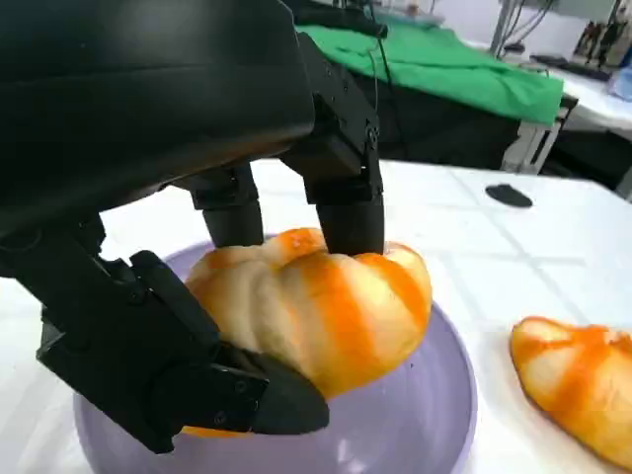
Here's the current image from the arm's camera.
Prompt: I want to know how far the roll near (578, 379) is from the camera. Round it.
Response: roughly 20cm

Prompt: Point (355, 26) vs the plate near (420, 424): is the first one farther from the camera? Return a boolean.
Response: true

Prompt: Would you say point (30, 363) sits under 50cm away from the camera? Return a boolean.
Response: true

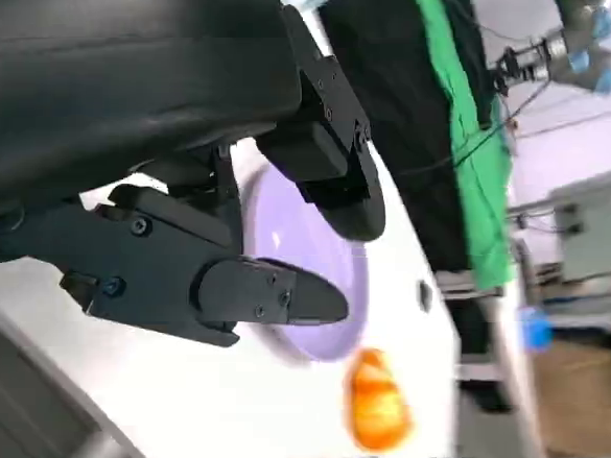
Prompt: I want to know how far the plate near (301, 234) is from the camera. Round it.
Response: roughly 40cm

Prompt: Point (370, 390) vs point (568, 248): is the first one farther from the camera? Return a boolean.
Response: false

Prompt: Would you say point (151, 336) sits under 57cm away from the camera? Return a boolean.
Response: true

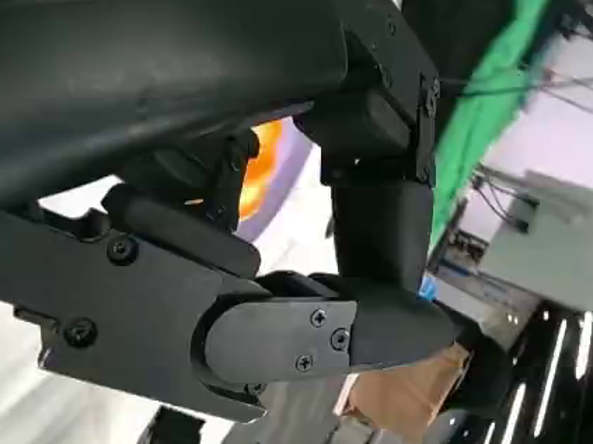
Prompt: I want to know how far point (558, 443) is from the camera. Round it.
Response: roughly 495cm

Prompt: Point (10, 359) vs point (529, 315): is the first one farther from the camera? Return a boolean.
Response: false

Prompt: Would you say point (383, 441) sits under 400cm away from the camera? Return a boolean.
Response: false

